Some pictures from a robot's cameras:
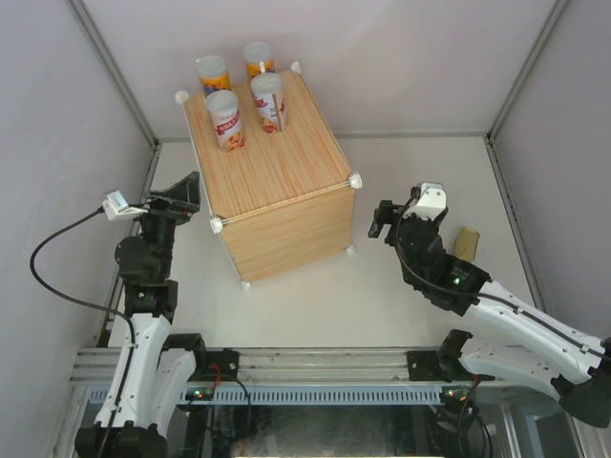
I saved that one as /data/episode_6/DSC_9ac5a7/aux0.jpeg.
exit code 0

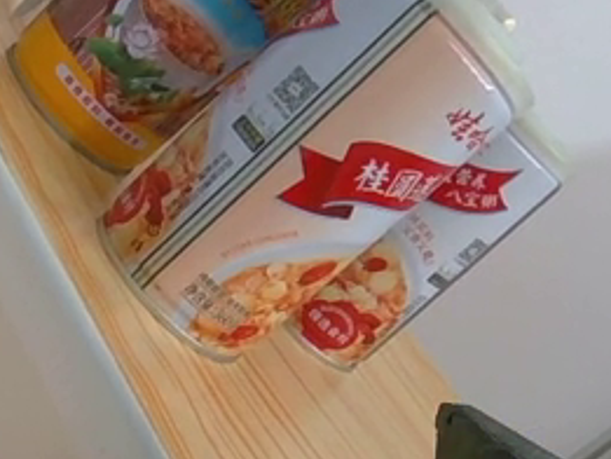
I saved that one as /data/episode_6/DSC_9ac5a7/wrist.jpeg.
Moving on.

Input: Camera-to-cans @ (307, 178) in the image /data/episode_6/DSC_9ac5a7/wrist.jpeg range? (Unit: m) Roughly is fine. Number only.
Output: 0.26
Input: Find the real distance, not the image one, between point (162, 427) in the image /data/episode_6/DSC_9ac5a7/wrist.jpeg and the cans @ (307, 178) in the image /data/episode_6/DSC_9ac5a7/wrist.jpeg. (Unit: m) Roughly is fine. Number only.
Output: 0.08
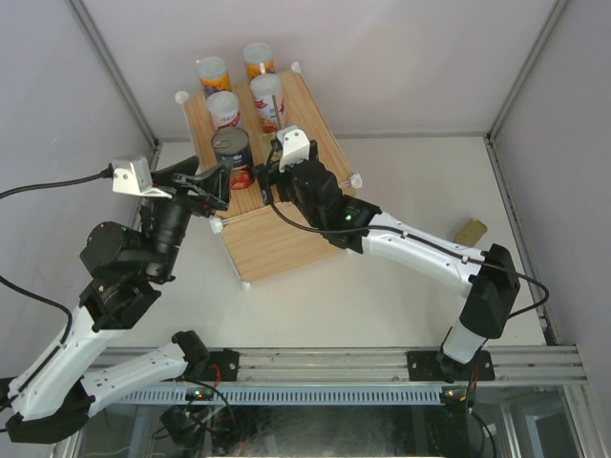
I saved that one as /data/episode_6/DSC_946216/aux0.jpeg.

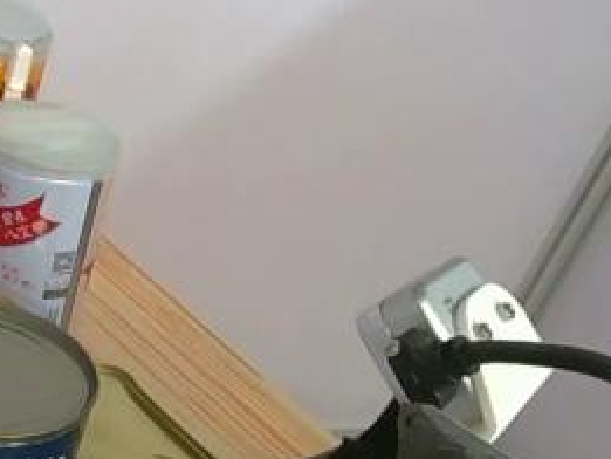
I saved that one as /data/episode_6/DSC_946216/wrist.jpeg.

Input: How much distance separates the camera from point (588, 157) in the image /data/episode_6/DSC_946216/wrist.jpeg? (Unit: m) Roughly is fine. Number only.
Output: 1.02
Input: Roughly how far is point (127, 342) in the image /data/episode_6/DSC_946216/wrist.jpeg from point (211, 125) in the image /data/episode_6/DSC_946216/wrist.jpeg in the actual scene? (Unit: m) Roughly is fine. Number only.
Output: 0.33
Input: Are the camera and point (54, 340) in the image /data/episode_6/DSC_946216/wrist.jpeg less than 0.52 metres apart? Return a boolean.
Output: true
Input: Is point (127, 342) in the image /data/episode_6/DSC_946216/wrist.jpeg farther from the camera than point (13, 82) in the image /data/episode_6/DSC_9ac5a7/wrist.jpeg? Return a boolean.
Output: true
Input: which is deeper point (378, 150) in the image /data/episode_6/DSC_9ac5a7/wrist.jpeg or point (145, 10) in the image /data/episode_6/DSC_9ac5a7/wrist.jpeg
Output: point (145, 10) in the image /data/episode_6/DSC_9ac5a7/wrist.jpeg
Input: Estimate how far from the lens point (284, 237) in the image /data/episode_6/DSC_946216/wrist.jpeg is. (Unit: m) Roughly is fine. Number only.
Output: 0.87
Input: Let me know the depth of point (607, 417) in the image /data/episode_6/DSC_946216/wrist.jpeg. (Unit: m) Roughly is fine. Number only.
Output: 1.01
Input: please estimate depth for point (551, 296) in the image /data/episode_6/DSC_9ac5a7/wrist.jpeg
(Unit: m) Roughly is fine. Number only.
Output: 0.88
